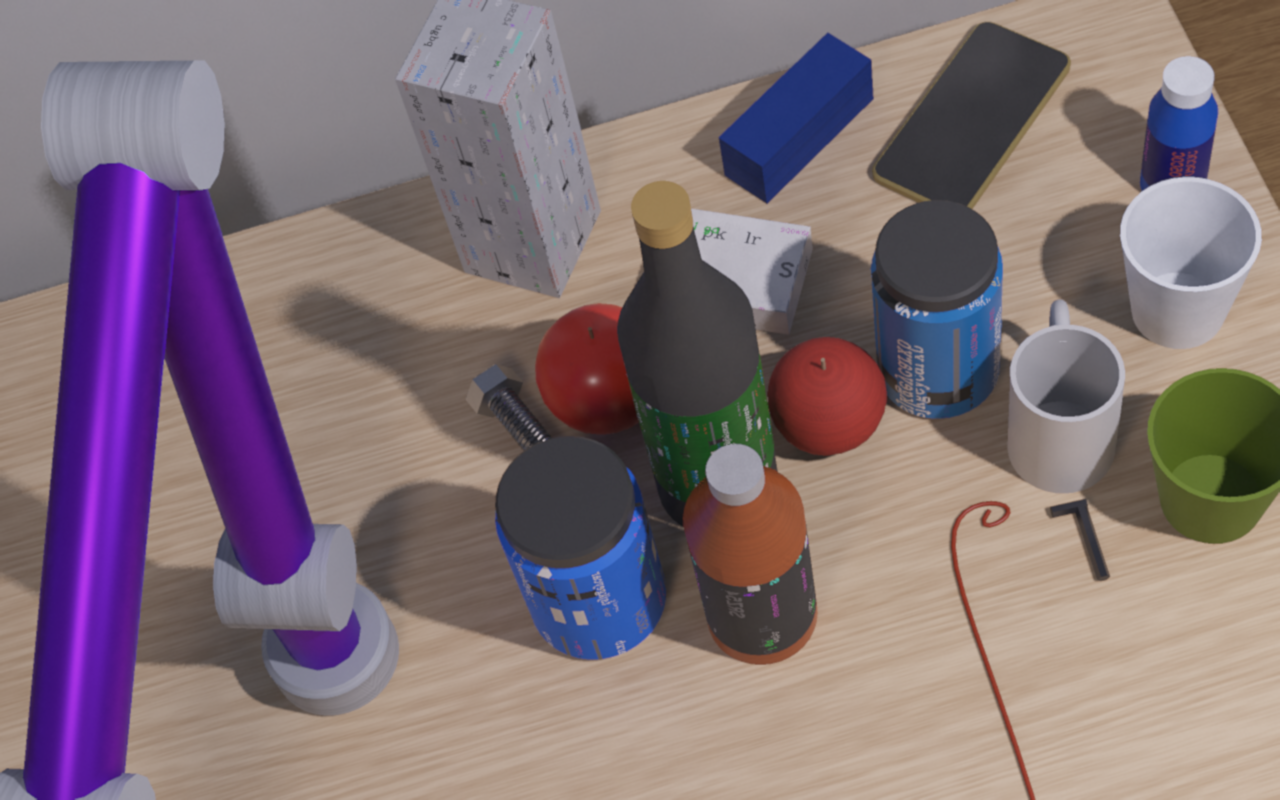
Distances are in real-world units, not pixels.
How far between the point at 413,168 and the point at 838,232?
601mm

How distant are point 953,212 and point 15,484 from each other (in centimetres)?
63.3

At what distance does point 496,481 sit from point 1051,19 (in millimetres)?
506

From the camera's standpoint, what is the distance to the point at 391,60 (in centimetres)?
179.5

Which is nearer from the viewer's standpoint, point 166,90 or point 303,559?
point 166,90

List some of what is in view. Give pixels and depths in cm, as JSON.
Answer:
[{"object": "hex key", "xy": [1086, 532], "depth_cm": 129.1}]

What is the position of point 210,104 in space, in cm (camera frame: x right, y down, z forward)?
(-19.8, -13.7, 99.8)

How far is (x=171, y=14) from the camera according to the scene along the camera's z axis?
168.5 cm

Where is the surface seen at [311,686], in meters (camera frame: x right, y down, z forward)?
(-0.194, 0.169, 1.275)

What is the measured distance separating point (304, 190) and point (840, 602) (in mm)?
799

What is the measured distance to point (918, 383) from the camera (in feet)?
4.300

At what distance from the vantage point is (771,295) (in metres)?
1.378

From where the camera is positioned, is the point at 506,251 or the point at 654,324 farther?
the point at 506,251

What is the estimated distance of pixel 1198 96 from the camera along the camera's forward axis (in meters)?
1.313

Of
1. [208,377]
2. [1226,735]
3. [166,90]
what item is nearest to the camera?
[166,90]

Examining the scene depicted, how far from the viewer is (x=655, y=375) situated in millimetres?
1171

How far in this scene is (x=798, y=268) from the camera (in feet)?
4.547

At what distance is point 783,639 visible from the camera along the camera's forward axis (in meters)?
1.258
